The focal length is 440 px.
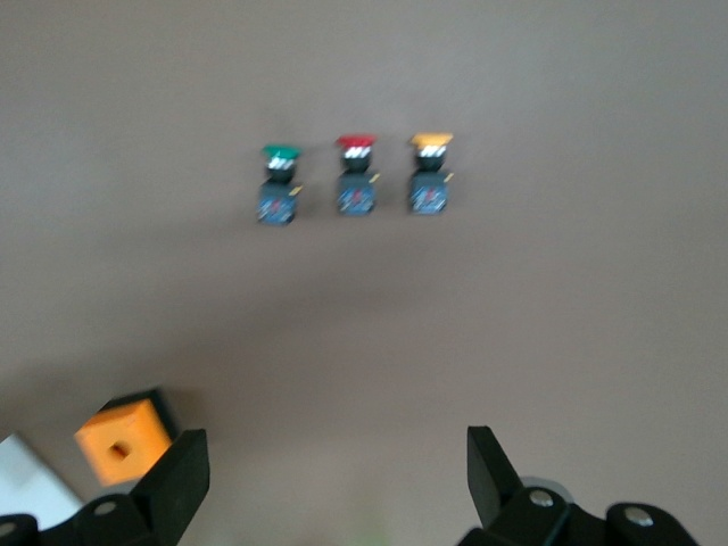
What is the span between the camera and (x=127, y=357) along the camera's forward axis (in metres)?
0.543

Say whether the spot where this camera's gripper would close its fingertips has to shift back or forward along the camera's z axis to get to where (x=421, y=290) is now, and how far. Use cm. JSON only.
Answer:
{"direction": "forward", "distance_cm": 35.0}

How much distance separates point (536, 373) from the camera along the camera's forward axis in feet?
1.785

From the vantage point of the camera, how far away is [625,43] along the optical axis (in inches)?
17.15

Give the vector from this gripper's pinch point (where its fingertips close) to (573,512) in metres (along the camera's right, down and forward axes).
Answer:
(0.060, -0.003, -0.061)

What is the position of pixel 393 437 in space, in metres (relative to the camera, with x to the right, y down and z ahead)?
(0.035, 0.212, 0.573)

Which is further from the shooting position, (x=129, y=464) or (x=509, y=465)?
(x=129, y=464)

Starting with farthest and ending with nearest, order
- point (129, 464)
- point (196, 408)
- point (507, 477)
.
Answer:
point (196, 408) → point (129, 464) → point (507, 477)

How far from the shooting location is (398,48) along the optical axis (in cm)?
44.0

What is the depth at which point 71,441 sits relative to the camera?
0.578 meters

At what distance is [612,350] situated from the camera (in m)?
0.534

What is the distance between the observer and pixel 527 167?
1.550ft

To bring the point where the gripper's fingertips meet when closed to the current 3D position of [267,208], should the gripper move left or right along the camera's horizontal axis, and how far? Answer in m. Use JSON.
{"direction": "left", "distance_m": 0.092}

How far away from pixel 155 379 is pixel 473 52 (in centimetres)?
52.7

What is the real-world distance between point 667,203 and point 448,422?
362mm

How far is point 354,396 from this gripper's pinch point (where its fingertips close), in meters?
0.403

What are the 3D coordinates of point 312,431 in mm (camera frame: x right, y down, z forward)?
(-71, 204, 572)

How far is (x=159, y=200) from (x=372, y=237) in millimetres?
240

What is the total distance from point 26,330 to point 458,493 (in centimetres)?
59.3

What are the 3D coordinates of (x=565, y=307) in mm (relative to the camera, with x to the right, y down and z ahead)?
(236, 39, 518)

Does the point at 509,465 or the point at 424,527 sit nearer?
the point at 509,465

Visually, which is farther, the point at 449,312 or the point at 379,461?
the point at 379,461

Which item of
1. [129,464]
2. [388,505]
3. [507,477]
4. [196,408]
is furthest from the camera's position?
[388,505]

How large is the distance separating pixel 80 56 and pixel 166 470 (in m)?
0.487

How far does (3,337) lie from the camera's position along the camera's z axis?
537 millimetres

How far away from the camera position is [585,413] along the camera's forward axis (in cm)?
56.0

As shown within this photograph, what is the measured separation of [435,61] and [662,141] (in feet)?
0.841
